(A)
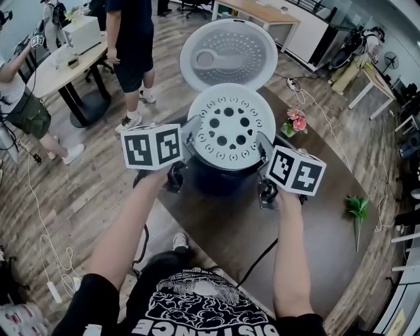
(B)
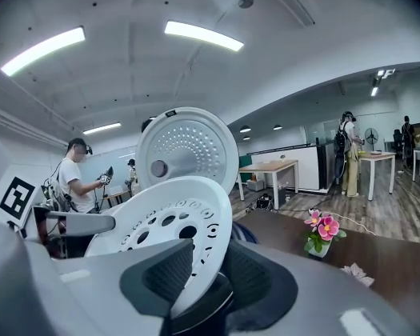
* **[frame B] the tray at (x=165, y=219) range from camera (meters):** 0.15
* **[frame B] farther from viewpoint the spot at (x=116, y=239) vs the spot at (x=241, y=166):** spot at (x=241, y=166)
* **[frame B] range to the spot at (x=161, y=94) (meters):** 3.64
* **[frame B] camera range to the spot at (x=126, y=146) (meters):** 4.70
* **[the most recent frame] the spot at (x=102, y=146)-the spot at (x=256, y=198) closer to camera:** spot at (x=256, y=198)
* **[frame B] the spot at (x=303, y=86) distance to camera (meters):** 1.76
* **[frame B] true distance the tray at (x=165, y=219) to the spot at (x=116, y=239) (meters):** 0.11
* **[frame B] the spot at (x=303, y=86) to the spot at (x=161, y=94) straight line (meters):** 3.97
